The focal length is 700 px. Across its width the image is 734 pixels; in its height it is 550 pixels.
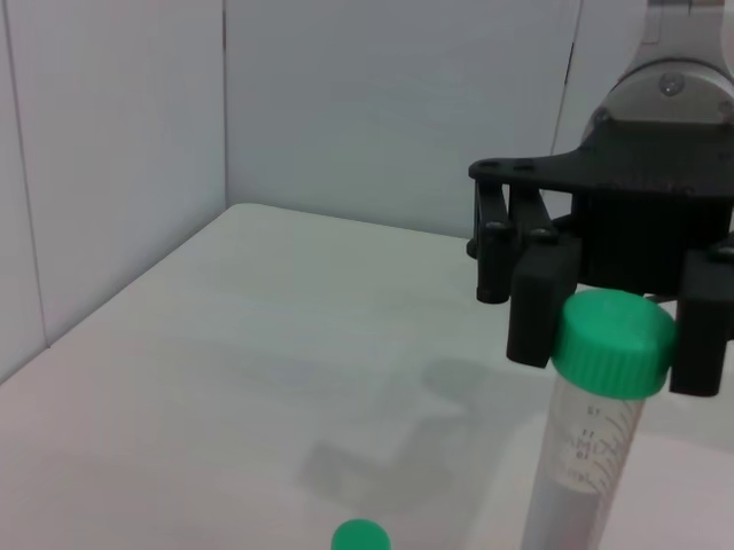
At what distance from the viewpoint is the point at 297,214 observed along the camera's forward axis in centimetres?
86.4

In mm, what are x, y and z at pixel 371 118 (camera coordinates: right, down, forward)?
(13, -186, 812)

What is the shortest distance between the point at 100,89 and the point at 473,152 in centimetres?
41.8

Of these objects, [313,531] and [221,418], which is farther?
[221,418]

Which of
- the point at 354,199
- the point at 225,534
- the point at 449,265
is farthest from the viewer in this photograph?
the point at 354,199

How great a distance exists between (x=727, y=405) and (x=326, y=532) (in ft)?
1.182

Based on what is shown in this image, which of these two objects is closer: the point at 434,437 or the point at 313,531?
the point at 313,531

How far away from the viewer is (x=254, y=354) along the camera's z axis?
1.863 feet

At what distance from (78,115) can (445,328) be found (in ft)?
1.163

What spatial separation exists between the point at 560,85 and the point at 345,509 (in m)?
0.534

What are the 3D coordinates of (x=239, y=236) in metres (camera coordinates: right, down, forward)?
(-0.135, -0.047, 0.783)

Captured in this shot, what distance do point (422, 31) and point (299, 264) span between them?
0.938ft

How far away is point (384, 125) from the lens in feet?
2.667

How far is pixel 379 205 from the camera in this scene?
0.858m

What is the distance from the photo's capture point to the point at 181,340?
0.575 meters

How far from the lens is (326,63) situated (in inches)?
31.25

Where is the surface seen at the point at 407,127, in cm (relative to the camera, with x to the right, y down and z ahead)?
(5.6, -17.5, 80.9)

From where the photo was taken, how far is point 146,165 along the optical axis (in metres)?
0.661

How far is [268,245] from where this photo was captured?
2.520ft

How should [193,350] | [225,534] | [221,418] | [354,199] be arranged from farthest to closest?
[354,199]
[193,350]
[221,418]
[225,534]

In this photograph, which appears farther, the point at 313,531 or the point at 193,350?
the point at 193,350

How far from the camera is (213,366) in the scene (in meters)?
0.547

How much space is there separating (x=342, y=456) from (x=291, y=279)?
268mm
